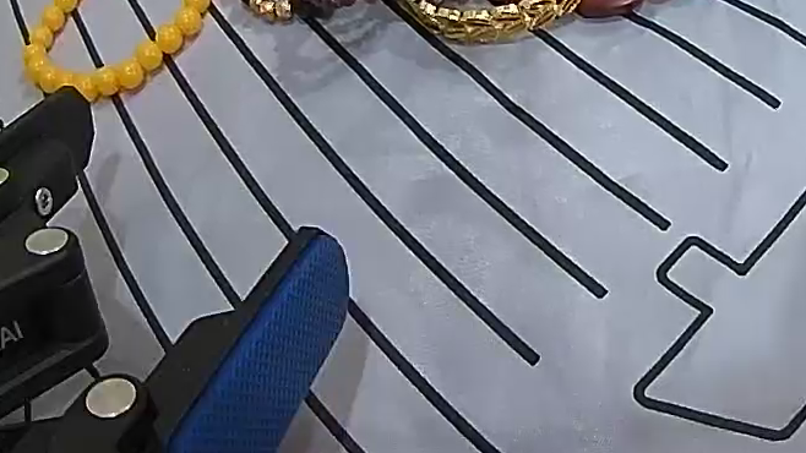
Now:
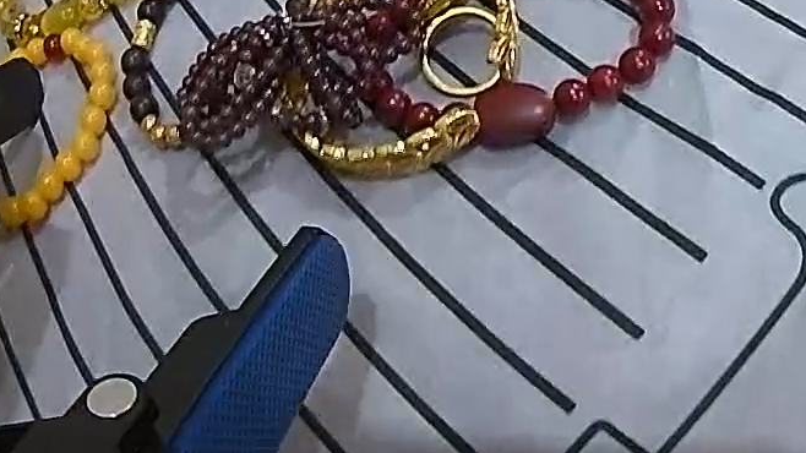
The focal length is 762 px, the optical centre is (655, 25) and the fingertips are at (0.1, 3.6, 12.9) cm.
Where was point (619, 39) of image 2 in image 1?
out of view
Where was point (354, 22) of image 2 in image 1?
out of view
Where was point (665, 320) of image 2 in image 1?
[746, 155]
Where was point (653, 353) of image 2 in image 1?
[737, 181]
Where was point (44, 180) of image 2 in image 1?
[141, 53]
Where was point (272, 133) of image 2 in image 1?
[381, 8]
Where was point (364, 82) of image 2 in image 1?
out of view
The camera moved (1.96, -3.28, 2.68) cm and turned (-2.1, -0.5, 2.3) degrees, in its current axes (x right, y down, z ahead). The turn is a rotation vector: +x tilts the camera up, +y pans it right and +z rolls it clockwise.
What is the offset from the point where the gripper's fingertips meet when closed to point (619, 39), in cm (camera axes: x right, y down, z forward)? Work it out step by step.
Match in image 1: out of view, so can't triangulate
Depth ≈ 16.9 cm
Right of the camera = (x - centre x) * depth / focal length = (619 - 655) * 16.9 / 762 = -0.8 cm
Down from the camera = (y - centre y) * depth / focal length = (39 - 25) * 16.9 / 762 = 0.3 cm
From the fingertips = (right, down, depth) - fingertips = (-0.8, 0.3, 16.9) - (0.1, 3.6, 12.9) = (-0.9, -3.3, 4.0) cm
Would closing now pinch that exact spot? no
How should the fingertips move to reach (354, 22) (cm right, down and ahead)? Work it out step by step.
Match in image 1: out of view, so can't triangulate
Depth ≈ 15.6 cm
Right of the camera ≈ -6.5 cm
Down from the camera ≈ -0.1 cm
From the fingertips = (right, down, depth) - fingertips = (-6.5, -0.1, 15.6) - (0.1, 3.6, 12.9) = (-6.6, -3.7, 2.7) cm
Would closing now pinch that exact spot? no
